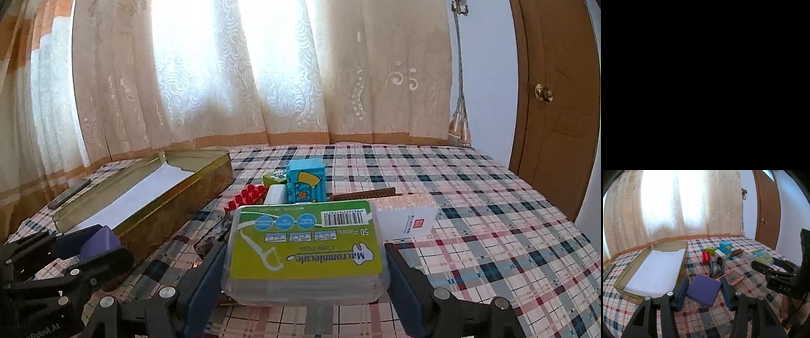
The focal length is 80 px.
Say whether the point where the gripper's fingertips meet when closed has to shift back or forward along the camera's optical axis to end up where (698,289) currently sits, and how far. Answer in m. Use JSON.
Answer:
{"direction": "back", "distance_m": 0.032}

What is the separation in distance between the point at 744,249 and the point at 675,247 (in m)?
0.366

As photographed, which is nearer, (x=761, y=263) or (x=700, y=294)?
(x=700, y=294)

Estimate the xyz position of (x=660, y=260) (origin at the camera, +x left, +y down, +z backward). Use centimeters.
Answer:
(17.9, 0.9, -28.4)

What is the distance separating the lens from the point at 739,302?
0.064 m

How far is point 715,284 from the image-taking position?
103 millimetres

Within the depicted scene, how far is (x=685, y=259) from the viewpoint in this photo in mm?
244

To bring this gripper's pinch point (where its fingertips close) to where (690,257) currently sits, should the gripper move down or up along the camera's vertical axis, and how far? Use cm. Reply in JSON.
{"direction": "up", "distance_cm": 3.6}

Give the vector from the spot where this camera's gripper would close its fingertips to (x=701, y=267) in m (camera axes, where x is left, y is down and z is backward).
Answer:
(0.008, -0.005, -0.130)

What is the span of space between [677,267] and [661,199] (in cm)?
44.7

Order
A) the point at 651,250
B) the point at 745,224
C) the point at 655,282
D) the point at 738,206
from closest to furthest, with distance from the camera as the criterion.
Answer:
1. the point at 655,282
2. the point at 651,250
3. the point at 738,206
4. the point at 745,224

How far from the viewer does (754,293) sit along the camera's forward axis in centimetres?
15.6

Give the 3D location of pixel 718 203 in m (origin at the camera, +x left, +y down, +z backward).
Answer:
(-0.096, -0.377, -0.440)

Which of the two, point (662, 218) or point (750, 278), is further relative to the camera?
point (662, 218)

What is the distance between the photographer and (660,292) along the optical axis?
0.158 metres

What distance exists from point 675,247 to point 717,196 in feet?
1.442

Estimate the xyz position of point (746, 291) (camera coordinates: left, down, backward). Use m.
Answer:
(-0.107, 0.084, -0.167)

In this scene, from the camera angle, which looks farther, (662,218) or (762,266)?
(662,218)

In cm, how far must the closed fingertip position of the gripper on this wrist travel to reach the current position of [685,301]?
7.5

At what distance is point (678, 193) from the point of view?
332mm

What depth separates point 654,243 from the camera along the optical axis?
0.454 meters

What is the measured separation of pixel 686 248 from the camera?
28.7 centimetres

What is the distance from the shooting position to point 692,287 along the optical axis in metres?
0.100

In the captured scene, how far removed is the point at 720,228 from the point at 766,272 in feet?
1.687

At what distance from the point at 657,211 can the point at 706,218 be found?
13.22 inches

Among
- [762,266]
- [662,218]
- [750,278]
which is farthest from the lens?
[662,218]

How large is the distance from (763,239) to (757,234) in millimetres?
168
